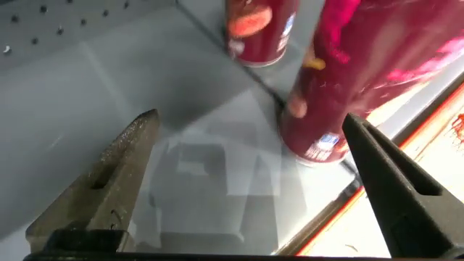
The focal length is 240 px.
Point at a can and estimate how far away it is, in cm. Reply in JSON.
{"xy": [259, 18], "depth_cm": 20.3}
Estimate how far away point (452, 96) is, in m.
0.243
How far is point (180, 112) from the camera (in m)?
0.221
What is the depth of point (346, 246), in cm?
17.6
